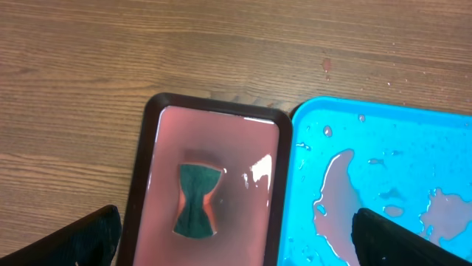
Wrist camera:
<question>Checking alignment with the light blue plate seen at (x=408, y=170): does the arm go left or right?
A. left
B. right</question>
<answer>B</answer>
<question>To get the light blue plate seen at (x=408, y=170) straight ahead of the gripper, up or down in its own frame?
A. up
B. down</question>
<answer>B</answer>
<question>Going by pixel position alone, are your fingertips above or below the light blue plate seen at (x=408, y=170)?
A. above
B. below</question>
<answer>B</answer>
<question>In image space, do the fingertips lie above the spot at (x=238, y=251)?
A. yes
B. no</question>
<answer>A</answer>
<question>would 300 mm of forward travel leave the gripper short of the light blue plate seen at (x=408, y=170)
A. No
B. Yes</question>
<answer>A</answer>
